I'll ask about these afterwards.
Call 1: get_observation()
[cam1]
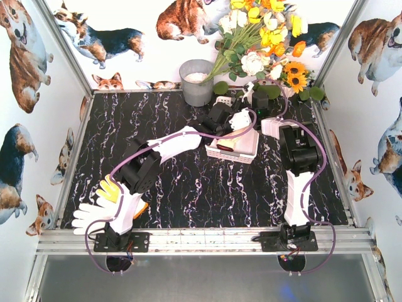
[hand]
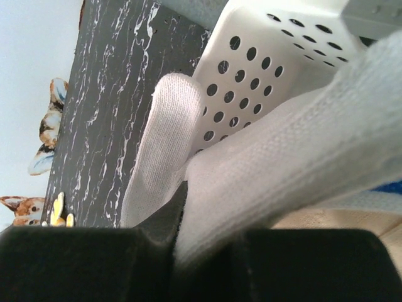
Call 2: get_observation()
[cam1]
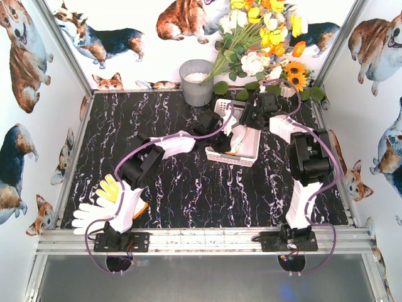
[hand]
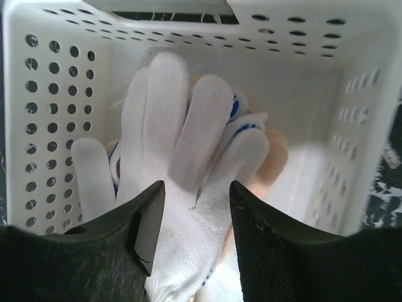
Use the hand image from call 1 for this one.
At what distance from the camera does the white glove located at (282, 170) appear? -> About 6.3 cm
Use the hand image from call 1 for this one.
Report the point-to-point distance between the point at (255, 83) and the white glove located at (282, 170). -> About 11.9 cm
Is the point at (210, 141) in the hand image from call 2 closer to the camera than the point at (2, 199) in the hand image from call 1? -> Yes
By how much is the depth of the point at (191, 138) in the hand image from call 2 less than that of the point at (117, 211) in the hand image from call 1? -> 22.7 cm
